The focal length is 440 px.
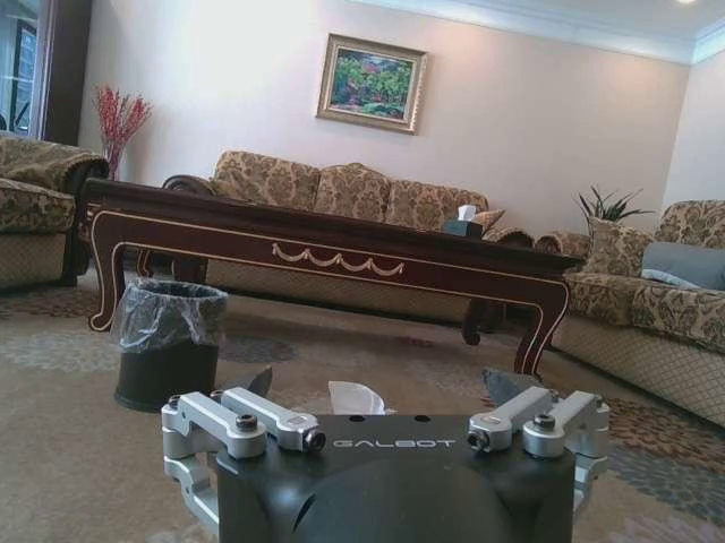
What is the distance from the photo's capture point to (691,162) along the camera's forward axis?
3476 millimetres

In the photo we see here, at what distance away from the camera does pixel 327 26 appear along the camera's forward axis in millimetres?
3447

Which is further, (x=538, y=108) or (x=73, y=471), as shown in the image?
(x=538, y=108)

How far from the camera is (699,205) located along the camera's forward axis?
7.711 ft

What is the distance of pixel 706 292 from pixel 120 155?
361.6 centimetres

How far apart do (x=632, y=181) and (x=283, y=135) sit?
289.0cm

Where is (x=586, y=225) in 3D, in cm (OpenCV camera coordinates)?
(186.0, -39.9, 358.4)

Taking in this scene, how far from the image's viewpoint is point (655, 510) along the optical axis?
874mm

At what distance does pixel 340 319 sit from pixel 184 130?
212.7cm

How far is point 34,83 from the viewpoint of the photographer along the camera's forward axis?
293.9 centimetres

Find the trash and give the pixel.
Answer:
[355, 398]

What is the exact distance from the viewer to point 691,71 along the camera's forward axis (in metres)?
3.62

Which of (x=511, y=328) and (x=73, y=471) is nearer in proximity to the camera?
(x=73, y=471)

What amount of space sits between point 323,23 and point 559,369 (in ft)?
9.96

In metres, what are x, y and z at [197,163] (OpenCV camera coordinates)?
(-1.255, -0.878, 3.482)

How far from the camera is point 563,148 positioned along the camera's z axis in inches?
142.04

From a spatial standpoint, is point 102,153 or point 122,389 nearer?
point 122,389

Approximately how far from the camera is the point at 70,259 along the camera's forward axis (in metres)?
2.08
